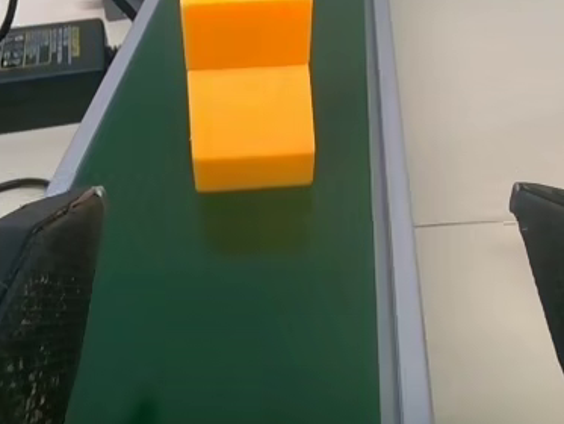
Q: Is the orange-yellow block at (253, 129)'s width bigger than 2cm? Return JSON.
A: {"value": true}
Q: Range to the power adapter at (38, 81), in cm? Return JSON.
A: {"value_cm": 28.4}
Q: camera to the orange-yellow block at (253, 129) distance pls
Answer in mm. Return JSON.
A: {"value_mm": 152}
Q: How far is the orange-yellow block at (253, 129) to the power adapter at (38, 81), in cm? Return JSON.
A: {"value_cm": 17.0}
